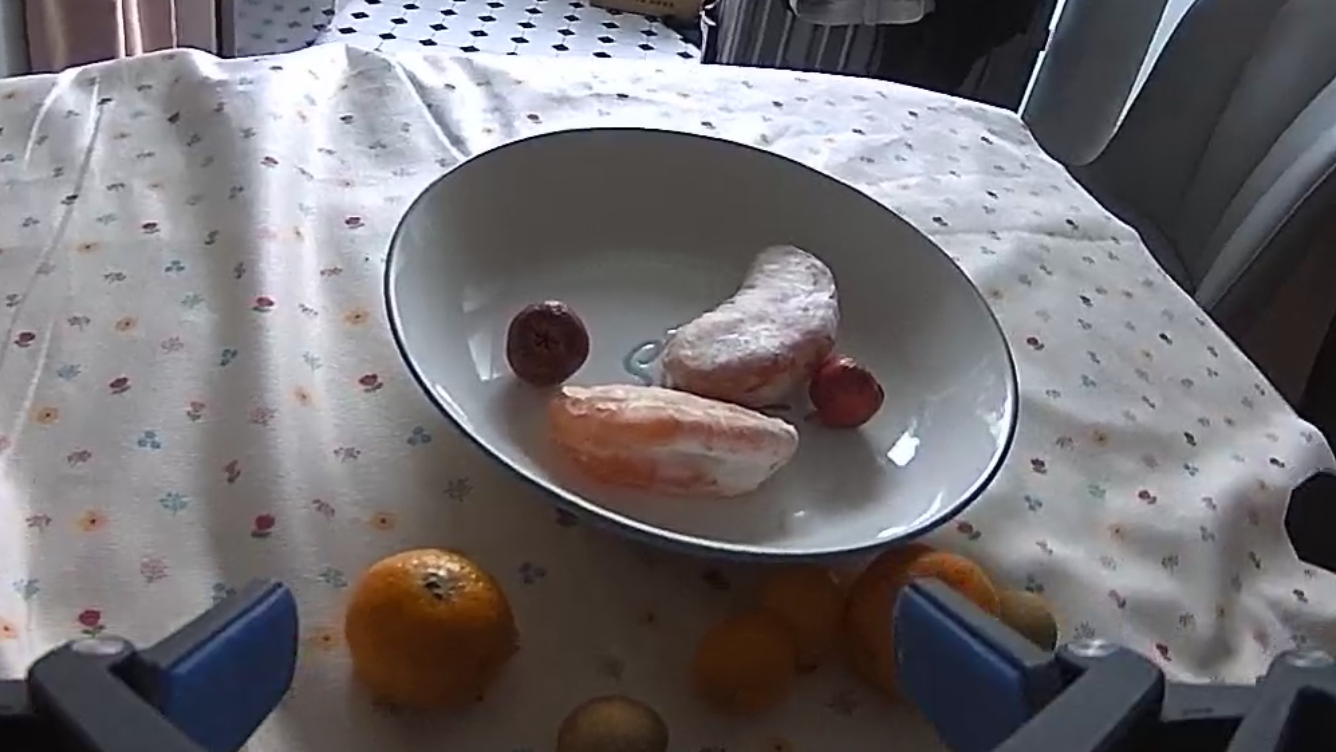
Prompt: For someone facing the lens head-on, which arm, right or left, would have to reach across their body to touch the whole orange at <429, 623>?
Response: left

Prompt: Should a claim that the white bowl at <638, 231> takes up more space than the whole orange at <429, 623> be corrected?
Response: no

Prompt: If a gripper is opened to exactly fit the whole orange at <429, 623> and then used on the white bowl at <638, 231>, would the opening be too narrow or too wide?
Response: too narrow

